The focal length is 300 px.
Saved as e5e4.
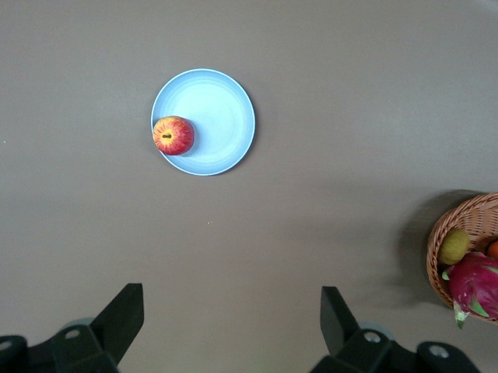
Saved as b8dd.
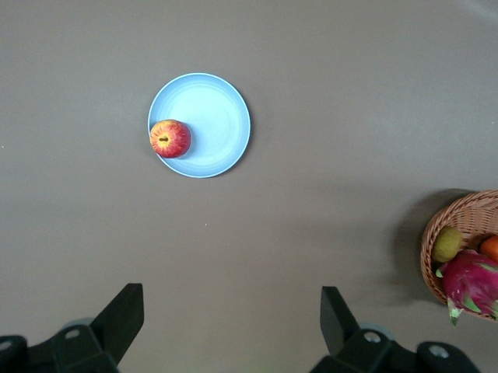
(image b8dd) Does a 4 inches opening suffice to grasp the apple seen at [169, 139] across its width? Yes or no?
Yes

